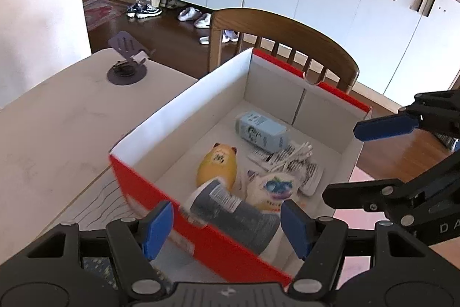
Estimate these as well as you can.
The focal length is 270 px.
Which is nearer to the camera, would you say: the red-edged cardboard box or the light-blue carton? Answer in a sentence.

Comparing the red-edged cardboard box with the light-blue carton, the nearer to the camera is the red-edged cardboard box.

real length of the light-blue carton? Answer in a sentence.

The physical length of the light-blue carton comes to roughly 0.084 meters.

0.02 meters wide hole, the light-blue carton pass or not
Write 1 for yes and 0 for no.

0

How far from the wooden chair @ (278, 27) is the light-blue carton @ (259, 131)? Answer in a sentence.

The segment joining the light-blue carton and the wooden chair has a length of 0.441 meters.

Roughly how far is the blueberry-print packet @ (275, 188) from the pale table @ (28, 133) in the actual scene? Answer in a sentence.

From the blueberry-print packet to the pale table it is 0.403 meters.

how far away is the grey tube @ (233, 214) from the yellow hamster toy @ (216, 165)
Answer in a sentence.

The yellow hamster toy and the grey tube sit about 0.075 meters from each other.

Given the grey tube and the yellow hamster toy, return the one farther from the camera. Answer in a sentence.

Of the two, the grey tube and the yellow hamster toy, the farther is the yellow hamster toy.

